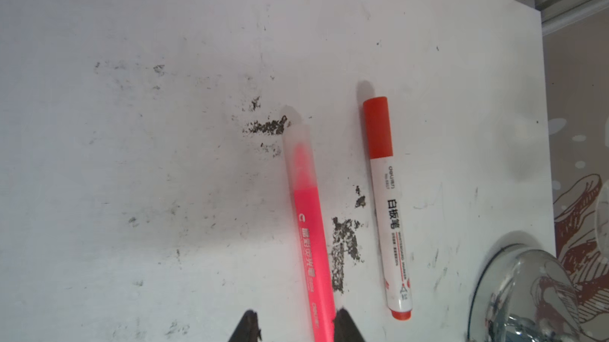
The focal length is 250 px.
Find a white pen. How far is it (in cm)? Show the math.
Location: (391, 210)
Endpoints: (374, 97), (403, 320)
Size in the image = √((403 − 374)² + (320 − 97)²) = 225 px
Physical size ≈ 14.9 cm
Distance from the camera = focal length × physical size / size in the image = 250 × 14.9 / 225 = 16.6 cm
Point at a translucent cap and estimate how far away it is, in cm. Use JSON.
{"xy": [298, 139], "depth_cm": 16.1}
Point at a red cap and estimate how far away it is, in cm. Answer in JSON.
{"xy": [377, 128], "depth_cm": 17.1}
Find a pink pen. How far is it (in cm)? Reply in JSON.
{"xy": [310, 237], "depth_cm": 15.3}
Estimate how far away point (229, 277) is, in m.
0.142
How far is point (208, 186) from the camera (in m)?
0.139
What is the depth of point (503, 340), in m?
0.209
